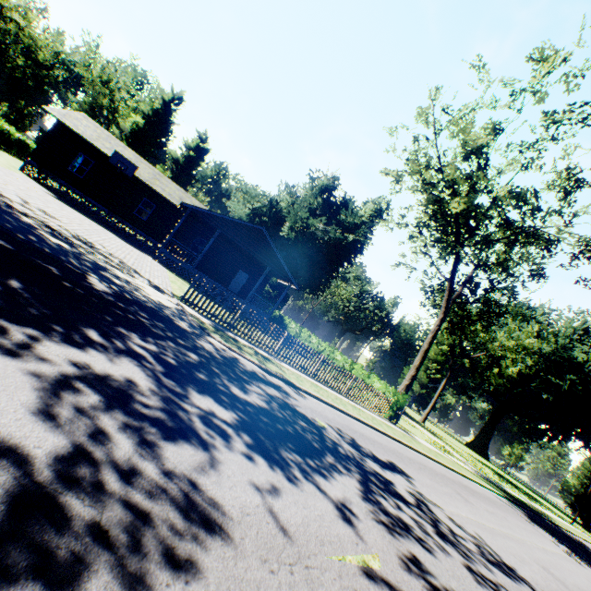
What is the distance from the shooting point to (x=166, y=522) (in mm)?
2326

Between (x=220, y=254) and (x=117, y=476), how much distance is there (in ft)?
86.6

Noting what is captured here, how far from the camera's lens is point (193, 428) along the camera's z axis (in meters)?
3.79

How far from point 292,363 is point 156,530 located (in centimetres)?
1215

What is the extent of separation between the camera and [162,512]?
7.84 feet

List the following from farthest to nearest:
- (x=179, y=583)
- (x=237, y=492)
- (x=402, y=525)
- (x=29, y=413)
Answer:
1. (x=402, y=525)
2. (x=237, y=492)
3. (x=29, y=413)
4. (x=179, y=583)

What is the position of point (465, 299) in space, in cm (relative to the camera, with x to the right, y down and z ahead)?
(1355, 33, 2350)

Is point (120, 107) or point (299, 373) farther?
point (120, 107)

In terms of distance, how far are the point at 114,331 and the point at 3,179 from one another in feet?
44.6

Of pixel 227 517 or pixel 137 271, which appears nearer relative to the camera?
pixel 227 517

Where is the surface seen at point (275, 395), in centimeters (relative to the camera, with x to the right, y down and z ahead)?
(-52, 260, 768)

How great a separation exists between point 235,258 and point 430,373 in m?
61.5

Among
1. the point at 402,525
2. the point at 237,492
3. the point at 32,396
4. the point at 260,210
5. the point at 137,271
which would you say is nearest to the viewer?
the point at 32,396

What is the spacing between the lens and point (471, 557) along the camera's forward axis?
563 centimetres

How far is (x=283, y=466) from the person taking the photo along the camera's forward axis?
434 centimetres

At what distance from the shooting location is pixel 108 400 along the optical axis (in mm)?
3268

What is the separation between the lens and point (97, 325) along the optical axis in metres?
4.88

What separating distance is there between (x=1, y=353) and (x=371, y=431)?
11.5 metres

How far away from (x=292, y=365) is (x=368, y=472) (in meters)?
7.75

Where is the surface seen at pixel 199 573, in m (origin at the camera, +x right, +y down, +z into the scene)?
(-0.69, 1.99, 2.11)

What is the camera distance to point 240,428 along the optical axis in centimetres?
464

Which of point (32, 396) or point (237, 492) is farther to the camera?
point (237, 492)

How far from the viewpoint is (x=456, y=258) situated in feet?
70.1
